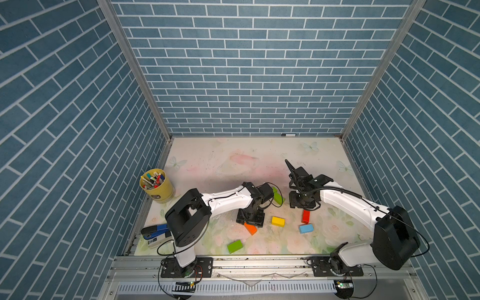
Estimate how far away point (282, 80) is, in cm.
96.7
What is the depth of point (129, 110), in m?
0.873
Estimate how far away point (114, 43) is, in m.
0.782
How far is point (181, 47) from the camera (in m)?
0.845
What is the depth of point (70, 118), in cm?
57.9
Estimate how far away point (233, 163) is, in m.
1.098
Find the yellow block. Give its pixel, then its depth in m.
(275, 221), 0.859 m
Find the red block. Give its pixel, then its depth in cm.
(305, 217), 87.7 cm
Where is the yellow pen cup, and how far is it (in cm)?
(154, 182), 89.9 cm
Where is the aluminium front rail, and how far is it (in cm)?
(233, 278), 73.4 cm
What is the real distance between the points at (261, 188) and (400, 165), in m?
0.622
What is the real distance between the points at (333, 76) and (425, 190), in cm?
63.8
